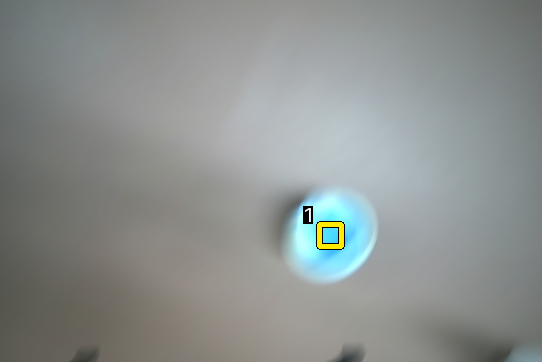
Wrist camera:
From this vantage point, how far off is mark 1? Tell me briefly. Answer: About 548 millimetres.
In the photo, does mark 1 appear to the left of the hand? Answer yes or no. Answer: no
